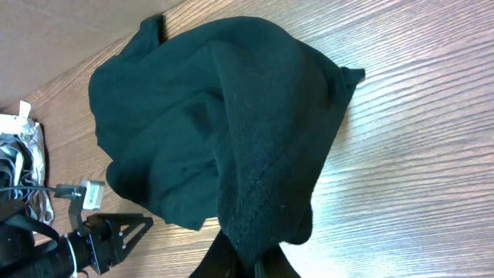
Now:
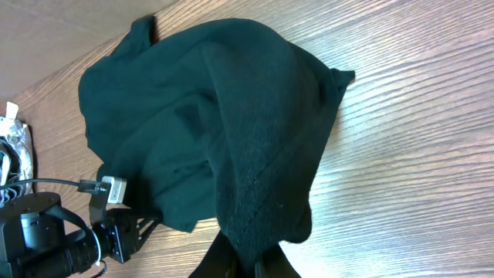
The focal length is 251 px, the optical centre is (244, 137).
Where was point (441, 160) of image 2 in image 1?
[454, 159]
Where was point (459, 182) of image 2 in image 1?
[473, 183]
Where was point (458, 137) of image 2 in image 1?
[471, 136]
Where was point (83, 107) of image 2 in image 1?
[93, 106]
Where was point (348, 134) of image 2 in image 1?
[357, 133]
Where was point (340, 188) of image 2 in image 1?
[349, 187]
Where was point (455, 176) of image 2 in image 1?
[469, 176]
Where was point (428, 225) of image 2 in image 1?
[440, 226]
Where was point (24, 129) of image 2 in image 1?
[36, 127]
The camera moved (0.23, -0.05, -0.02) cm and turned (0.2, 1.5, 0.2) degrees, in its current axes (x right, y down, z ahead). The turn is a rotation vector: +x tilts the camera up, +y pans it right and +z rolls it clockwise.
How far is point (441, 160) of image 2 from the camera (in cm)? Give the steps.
In image 1: (454, 159)
Lens distortion: small
Without the rotation = (454, 159) rotated by (-0.2, -1.5, -0.2) degrees = (443, 159)
Shift in x = 443 - 441 = 2 px, too small to triangulate
Estimated depth ≈ 33.2 cm
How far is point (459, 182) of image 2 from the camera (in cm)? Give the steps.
In image 1: (473, 183)
Lens distortion: small
Without the rotation = (473, 183) rotated by (-0.2, -1.5, -0.2) degrees = (462, 182)
Shift in x = 462 - 459 = 3 px, too small to triangulate
Estimated depth ≈ 32.6 cm
